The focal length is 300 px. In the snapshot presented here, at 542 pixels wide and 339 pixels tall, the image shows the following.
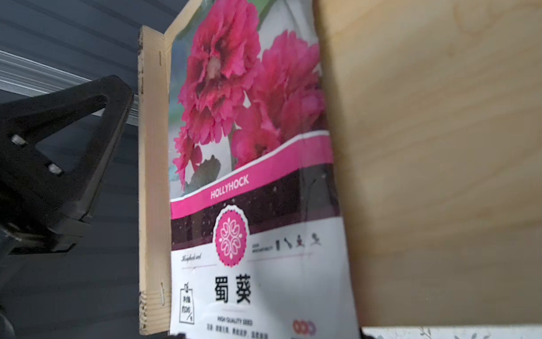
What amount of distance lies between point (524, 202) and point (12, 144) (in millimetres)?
205

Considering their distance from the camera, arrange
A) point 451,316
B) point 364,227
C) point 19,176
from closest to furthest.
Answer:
point 451,316, point 364,227, point 19,176

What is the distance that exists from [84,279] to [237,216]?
1.803ft

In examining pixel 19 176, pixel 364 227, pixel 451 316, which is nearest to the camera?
pixel 451 316

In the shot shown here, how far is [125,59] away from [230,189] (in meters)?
0.534

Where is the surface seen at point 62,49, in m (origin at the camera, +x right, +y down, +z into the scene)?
(-0.361, -0.192, 0.522)

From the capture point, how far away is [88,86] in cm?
18.6

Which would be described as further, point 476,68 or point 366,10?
point 366,10

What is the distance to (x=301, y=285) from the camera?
0.097 meters

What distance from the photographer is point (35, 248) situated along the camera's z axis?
5.81 inches

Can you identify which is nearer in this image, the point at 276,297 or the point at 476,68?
the point at 476,68

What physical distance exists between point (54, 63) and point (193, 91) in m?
0.534

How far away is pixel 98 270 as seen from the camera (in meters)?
0.556

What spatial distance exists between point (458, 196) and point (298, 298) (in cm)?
5.5

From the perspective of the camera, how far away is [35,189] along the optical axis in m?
0.148

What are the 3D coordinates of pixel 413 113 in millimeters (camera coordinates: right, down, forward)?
(43, -16, 90)

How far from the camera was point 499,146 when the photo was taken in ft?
0.243

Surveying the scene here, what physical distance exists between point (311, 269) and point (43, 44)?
61.3cm

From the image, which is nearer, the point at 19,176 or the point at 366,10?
the point at 366,10

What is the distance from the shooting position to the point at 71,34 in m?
0.492

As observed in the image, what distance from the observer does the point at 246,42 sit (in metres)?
0.140

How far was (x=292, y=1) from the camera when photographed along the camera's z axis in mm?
124

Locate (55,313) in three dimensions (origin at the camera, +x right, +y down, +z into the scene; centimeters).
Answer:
(-36.4, 22.7, 49.4)
